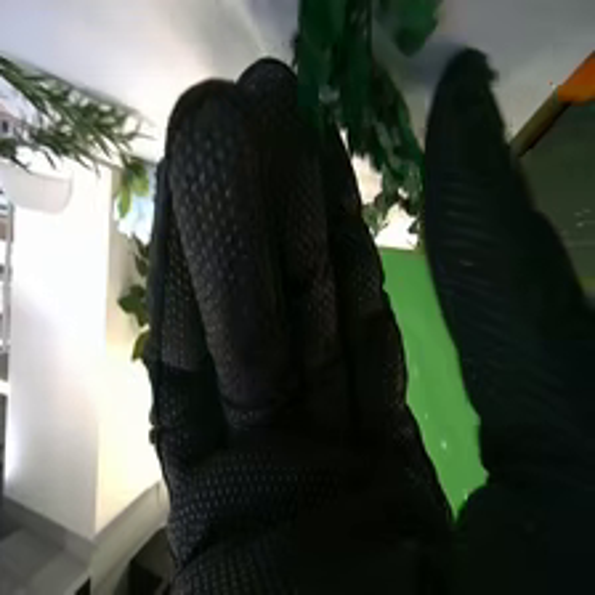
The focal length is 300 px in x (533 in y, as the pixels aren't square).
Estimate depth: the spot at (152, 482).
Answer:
3.44 m
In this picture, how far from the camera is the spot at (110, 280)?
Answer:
2.75 m
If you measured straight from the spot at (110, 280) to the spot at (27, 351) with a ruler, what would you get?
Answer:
0.94 m
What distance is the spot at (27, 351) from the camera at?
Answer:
2.85 m
